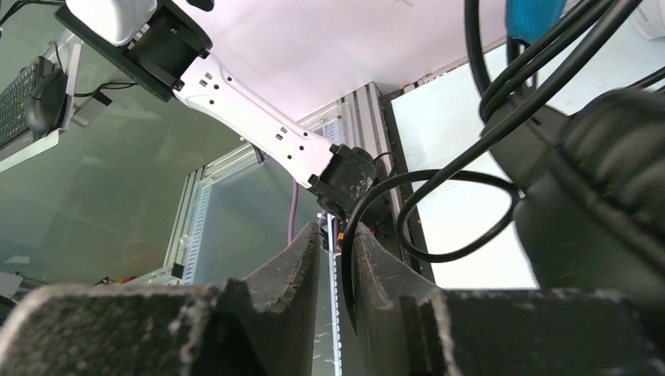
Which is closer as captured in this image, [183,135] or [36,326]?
[36,326]

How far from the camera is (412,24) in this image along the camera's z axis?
0.612 meters

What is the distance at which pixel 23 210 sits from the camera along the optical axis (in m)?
1.267

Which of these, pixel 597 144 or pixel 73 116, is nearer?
pixel 597 144

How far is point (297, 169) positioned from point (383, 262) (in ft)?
1.071

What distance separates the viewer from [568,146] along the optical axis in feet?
0.284

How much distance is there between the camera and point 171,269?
0.718 metres

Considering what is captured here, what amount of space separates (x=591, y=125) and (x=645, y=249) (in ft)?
0.107

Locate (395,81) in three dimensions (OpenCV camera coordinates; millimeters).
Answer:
(127, -224, 708)

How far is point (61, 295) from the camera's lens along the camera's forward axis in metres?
0.035

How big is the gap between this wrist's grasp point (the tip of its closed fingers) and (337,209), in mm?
285

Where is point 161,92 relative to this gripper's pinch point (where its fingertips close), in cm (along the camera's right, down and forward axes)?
(-19.9, -12.9, 23.6)

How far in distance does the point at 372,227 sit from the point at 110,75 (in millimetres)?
574

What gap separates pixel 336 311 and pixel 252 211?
12.47 inches

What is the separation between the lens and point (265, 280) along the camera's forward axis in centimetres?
8.3

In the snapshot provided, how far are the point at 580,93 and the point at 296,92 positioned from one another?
1.659 feet

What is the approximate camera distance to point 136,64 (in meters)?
0.369

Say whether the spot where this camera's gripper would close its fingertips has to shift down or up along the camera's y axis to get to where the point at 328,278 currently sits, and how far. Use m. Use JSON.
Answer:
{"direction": "down", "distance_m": 0.121}

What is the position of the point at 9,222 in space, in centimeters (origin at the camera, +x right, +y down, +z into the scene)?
(-126.1, 13.0, 129.4)

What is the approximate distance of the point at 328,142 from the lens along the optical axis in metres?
0.422

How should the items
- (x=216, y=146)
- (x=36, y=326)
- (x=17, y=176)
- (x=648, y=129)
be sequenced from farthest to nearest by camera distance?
(x=17, y=176), (x=216, y=146), (x=648, y=129), (x=36, y=326)

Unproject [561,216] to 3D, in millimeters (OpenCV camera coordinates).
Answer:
(57, 7, 85)

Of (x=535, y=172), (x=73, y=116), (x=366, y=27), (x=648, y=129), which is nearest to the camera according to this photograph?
(x=648, y=129)

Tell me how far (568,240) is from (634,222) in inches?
0.65

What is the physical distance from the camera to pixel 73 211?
131.4 cm

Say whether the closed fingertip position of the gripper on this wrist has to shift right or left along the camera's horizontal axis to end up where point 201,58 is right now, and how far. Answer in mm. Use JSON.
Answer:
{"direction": "left", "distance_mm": 155}

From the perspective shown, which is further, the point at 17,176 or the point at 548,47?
the point at 17,176
